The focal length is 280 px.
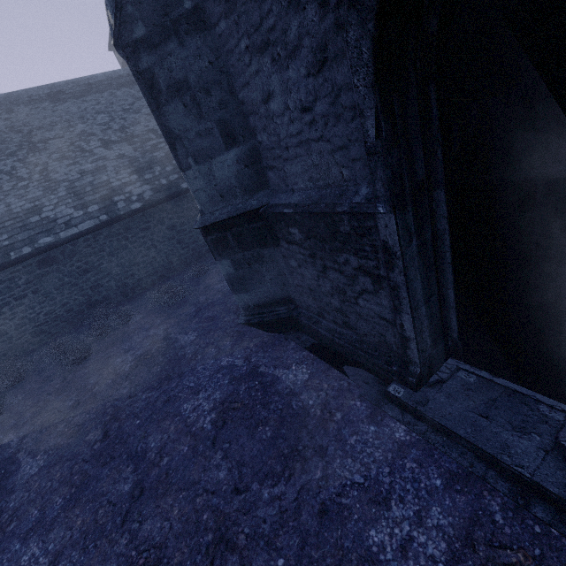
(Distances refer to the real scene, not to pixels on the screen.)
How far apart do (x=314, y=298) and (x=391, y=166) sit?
250 centimetres

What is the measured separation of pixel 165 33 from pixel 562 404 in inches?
239

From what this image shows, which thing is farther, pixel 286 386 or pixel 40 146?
pixel 40 146

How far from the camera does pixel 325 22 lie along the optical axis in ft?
7.60

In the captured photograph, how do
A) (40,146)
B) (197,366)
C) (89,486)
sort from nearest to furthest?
(89,486) → (197,366) → (40,146)

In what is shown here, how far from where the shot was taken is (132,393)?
5566 mm

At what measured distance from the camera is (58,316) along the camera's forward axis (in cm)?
1005

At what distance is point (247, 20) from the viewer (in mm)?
2975

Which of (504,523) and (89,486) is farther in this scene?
(89,486)

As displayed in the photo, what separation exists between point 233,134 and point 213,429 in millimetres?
4269

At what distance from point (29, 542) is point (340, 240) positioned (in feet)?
17.7

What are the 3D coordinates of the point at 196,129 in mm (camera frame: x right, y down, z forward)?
(-1257, -2237, 4125)

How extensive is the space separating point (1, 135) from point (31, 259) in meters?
6.48

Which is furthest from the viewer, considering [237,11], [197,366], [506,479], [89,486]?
[197,366]

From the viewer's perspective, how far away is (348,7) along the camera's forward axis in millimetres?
1874

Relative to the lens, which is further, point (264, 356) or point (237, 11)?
point (264, 356)

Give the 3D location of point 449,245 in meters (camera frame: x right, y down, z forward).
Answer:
(1.65, -0.37, 2.79)

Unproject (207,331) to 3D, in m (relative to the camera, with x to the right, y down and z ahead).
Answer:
(-1.79, 1.14, 6.71)

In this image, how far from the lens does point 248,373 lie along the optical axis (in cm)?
491

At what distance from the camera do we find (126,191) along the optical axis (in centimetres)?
1082

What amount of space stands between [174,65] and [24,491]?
21.7ft

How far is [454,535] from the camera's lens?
233cm

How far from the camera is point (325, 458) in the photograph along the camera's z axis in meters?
3.22
